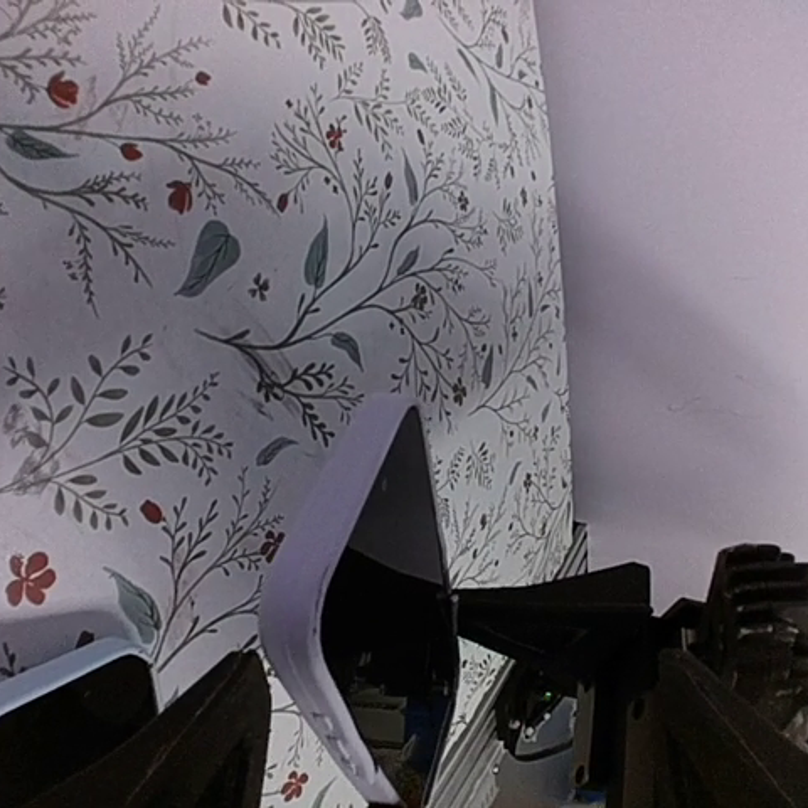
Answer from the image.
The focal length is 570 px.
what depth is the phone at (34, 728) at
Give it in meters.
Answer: 0.101 metres
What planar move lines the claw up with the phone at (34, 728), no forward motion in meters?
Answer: left by 0.108 metres, down by 0.033 metres
